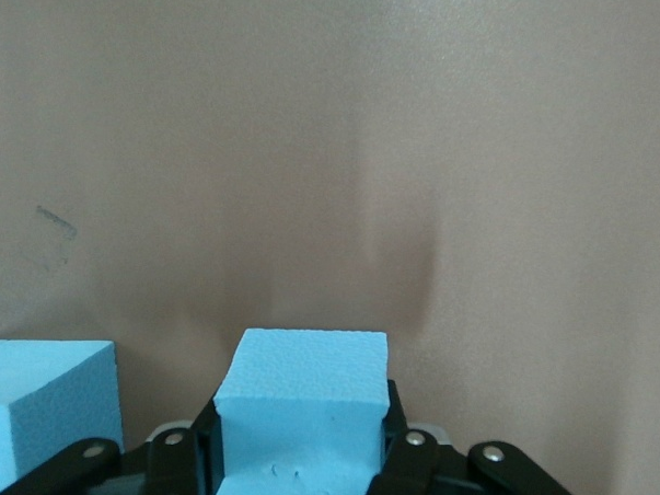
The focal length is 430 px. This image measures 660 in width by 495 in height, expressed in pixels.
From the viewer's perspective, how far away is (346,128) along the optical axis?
17.5 cm

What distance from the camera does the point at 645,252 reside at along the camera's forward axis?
0.571ft

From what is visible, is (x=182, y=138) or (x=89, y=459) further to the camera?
(x=182, y=138)

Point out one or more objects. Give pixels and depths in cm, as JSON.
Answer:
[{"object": "blue block", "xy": [301, 411], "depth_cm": 12.3}]

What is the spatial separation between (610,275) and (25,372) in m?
0.235

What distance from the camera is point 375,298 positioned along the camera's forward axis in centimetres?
18.2

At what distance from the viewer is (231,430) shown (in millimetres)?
125

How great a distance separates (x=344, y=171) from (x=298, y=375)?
0.085 meters

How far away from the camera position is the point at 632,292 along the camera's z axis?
0.176 metres

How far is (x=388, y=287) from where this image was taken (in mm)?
181

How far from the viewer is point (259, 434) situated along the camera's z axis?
12.4 centimetres

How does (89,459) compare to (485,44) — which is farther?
(485,44)

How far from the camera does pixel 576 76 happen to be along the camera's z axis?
0.550 feet

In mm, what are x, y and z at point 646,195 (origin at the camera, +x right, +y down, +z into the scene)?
(129, -21, 171)

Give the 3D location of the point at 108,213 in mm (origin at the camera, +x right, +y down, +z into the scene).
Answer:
(-95, -15, 183)

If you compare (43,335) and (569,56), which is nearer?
(569,56)

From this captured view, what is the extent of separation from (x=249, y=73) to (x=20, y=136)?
0.102m

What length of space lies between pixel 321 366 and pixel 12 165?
0.159 metres
